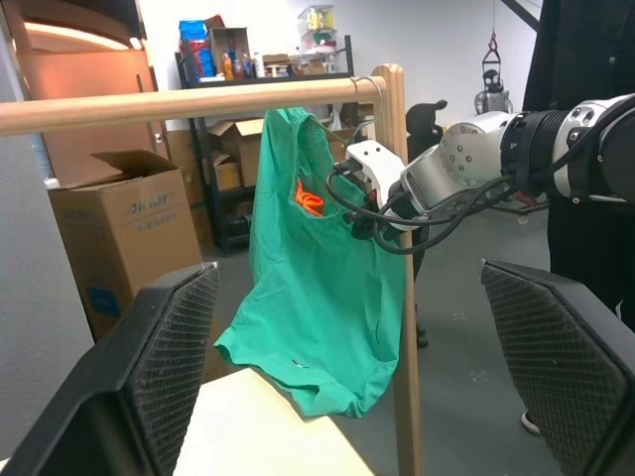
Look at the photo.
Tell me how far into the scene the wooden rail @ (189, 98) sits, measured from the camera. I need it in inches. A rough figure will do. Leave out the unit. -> 17
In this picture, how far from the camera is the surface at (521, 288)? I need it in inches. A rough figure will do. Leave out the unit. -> 3
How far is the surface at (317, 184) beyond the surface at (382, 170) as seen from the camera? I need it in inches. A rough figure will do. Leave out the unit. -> 4
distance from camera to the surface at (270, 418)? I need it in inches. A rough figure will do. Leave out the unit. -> 16
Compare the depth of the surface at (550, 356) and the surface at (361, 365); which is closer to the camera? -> surface at (550, 356)
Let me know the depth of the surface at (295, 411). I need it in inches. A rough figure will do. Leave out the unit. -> 17
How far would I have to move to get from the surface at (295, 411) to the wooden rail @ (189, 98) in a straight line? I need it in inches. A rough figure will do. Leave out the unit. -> 14
